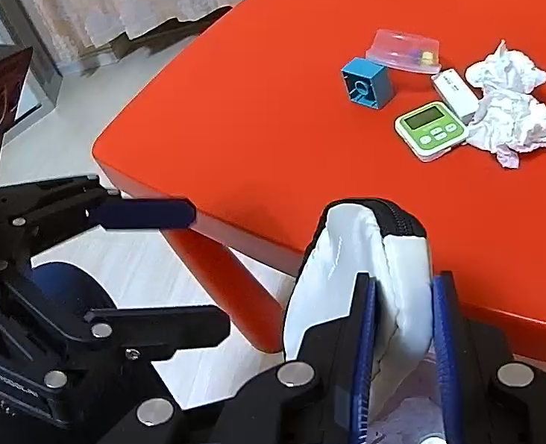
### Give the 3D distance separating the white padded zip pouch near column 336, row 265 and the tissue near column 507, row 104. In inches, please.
7.0 inches

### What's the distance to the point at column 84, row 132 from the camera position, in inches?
67.2 inches

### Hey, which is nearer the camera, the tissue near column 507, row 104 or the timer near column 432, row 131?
the tissue

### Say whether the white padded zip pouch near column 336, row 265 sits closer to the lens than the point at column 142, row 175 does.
yep

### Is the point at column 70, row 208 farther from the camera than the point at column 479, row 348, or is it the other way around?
the point at column 70, row 208

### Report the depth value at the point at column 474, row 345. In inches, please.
3.4 inches

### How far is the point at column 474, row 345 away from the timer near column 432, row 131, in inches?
9.2 inches

